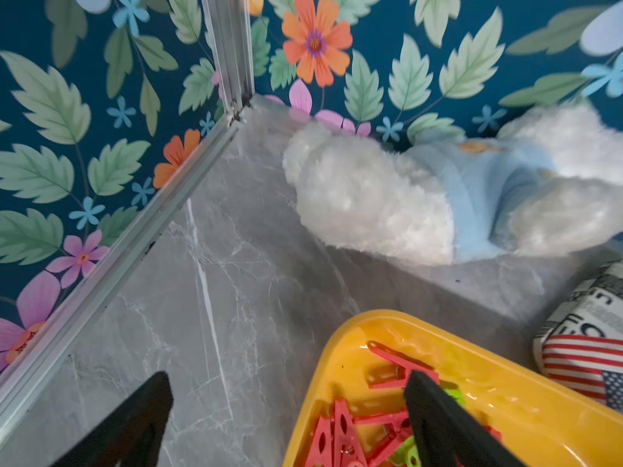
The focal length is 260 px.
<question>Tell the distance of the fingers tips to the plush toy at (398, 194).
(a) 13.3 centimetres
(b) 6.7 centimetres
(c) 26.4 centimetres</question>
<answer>a</answer>
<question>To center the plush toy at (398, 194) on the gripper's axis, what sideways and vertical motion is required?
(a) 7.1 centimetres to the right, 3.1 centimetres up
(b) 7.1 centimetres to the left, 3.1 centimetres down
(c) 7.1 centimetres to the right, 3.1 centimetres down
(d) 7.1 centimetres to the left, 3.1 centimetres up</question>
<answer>a</answer>
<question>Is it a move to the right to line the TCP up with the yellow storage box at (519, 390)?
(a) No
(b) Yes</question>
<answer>b</answer>
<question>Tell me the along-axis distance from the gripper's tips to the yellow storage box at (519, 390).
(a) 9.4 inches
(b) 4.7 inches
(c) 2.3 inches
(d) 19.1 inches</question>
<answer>c</answer>
